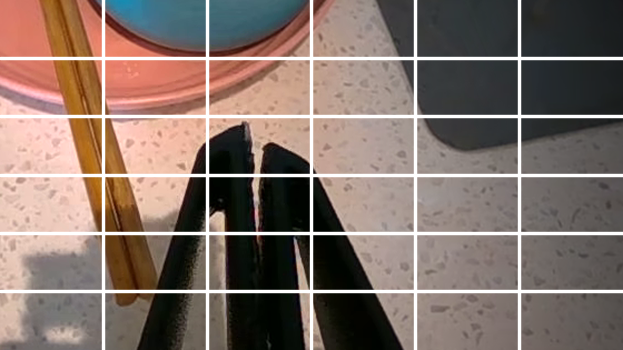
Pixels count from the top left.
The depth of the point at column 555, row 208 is thirty centimetres.
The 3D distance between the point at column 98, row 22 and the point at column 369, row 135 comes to twelve centimetres.
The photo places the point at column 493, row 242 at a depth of twenty-nine centimetres.
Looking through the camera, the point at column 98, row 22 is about thirty centimetres away.
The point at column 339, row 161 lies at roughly thirty centimetres from the camera.
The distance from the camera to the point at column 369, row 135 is thirty centimetres.
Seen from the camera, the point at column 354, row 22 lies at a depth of thirty-three centimetres.
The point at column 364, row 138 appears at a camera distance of thirty centimetres.
